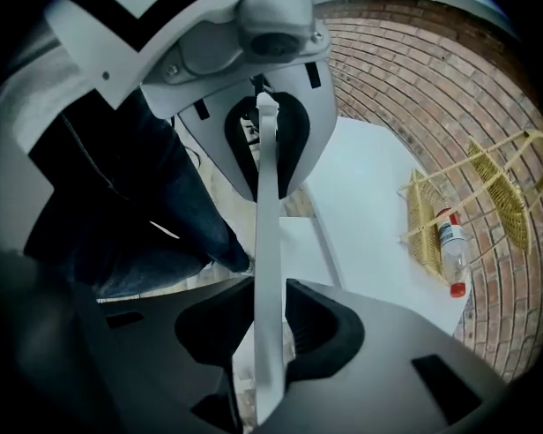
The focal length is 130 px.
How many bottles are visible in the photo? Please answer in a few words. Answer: One bottle.
how much further is the spot at x=356, y=271 than the panel at x=267, y=240 from the cam
Give it in millimetres. Answer: ~73 mm
How much distance separates the camera from the spot at x=293, y=296 (millimetres)? Answer: ~87 mm
How far apart are the panel at x=267, y=240 and the spot at x=301, y=108 in real space, point to point (millimetres)? Answer: ~94 mm
Is the spot at x=359, y=177 nearer than 480 mm to the camera or not? True or false? Answer: true
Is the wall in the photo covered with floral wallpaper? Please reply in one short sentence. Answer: No, the wall is made of brick.
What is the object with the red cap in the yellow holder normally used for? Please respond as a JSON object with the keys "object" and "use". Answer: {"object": "bottle", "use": "holding liquid"}
